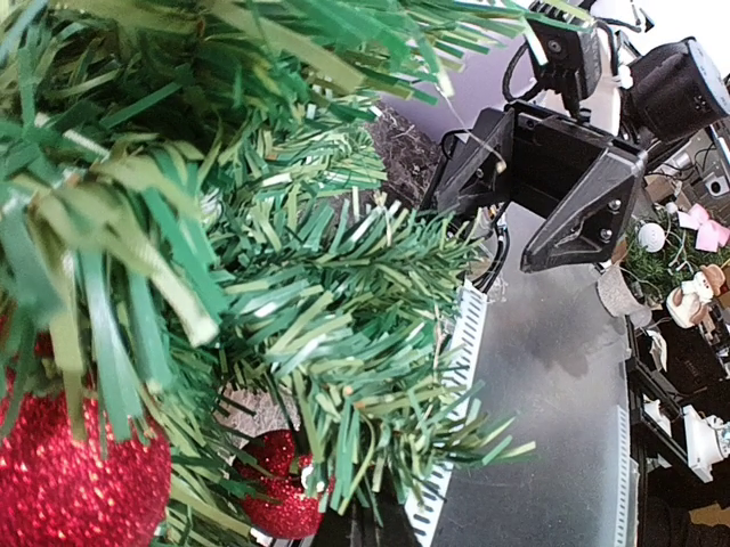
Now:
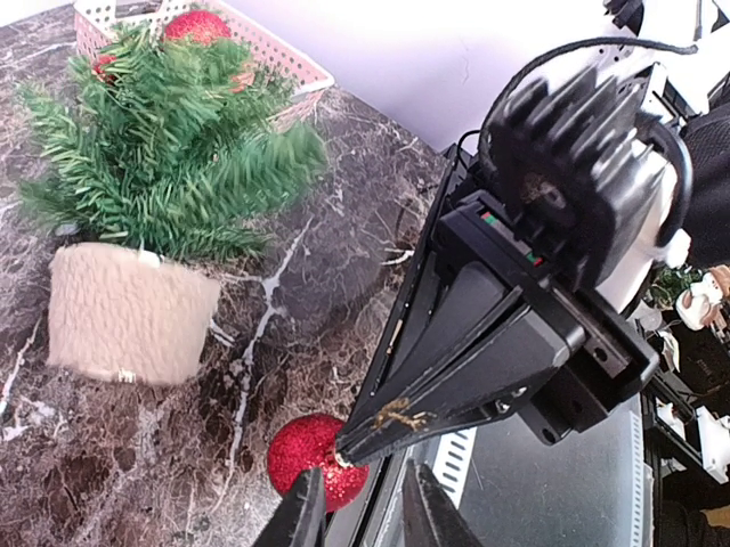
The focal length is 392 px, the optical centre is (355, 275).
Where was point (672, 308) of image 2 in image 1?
[662, 306]
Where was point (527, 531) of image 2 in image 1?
[513, 520]
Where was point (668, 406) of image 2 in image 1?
[656, 402]
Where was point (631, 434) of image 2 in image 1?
[618, 428]
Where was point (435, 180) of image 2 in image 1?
[430, 167]
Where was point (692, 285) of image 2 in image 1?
[684, 283]
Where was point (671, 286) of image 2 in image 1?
[662, 283]
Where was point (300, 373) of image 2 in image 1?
hidden
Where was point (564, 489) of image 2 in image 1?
[550, 479]
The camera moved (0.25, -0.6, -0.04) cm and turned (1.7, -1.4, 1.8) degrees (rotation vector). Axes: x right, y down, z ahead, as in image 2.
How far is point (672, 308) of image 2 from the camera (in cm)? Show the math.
Match in image 1: (662, 306)
Lens distortion: too large to triangulate
Estimated depth: about 54.7 cm
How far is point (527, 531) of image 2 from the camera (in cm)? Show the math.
Match in image 1: (513, 520)
Lens distortion: too large to triangulate
Estimated depth: about 30.7 cm
